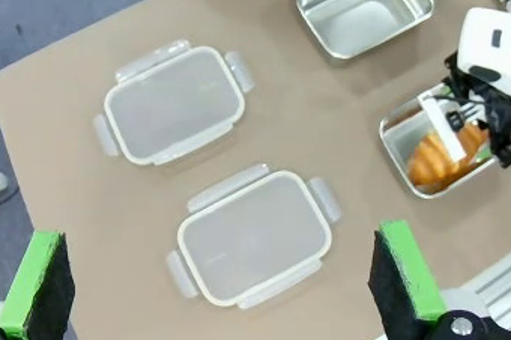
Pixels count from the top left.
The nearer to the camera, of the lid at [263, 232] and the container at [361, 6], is the lid.
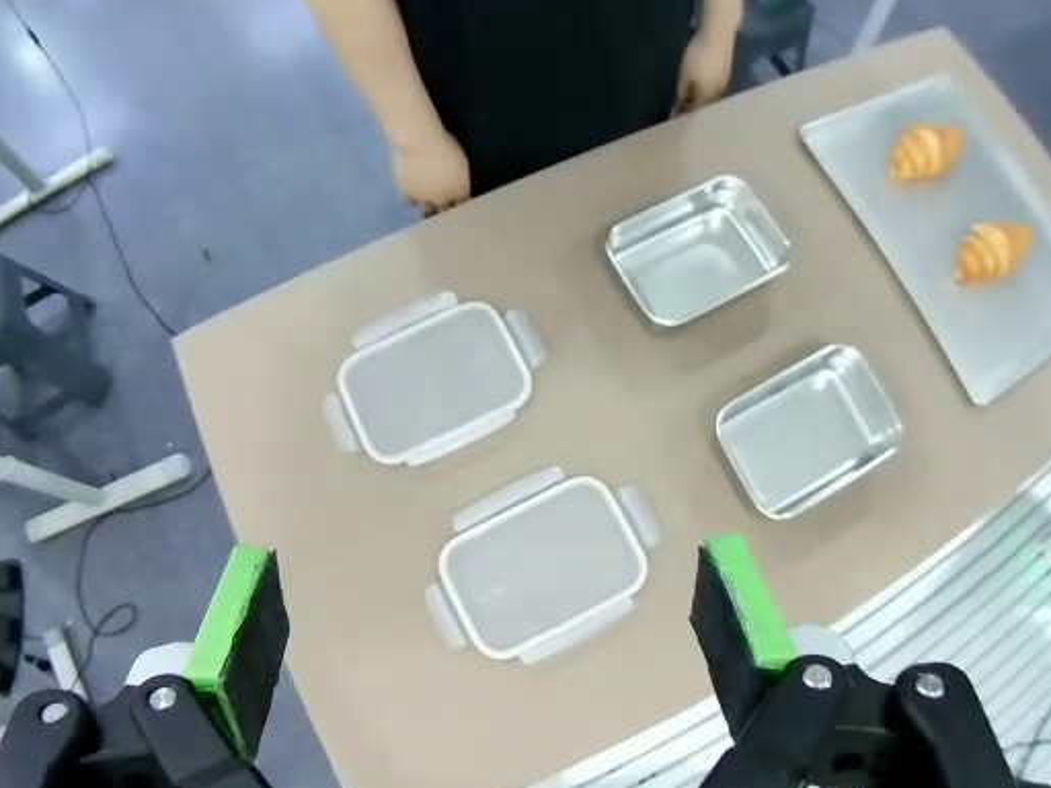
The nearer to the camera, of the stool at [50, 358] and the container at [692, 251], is the container.
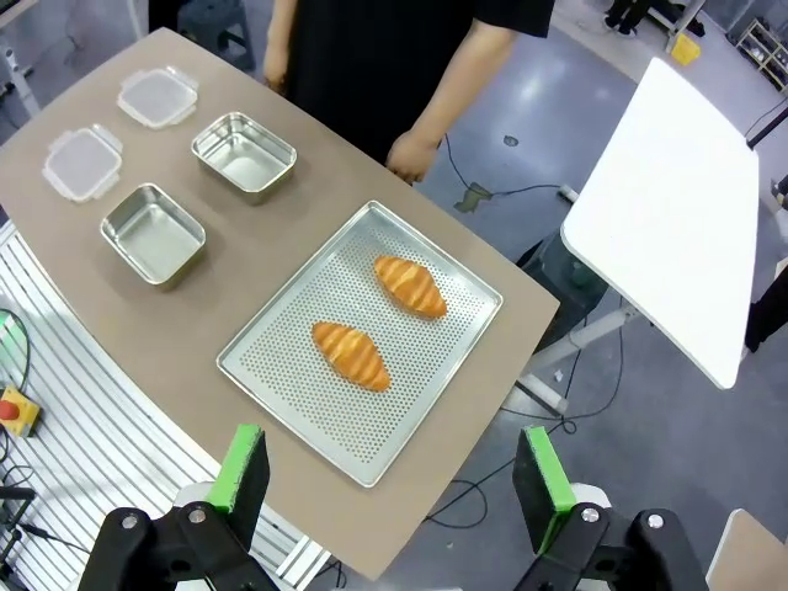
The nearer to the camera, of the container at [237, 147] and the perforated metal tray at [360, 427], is the perforated metal tray.
